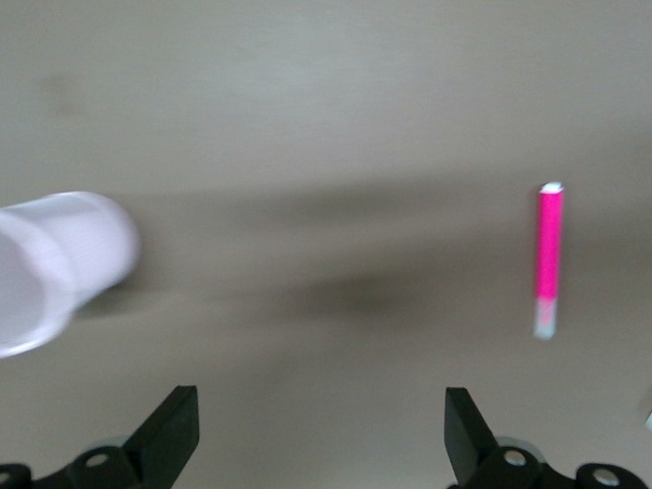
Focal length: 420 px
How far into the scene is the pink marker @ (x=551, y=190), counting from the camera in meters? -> Approximately 0.320 m.
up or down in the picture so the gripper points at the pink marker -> Up.
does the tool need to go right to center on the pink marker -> Yes.
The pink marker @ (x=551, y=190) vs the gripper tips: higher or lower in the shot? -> Higher.
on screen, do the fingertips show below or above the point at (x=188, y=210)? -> Below.
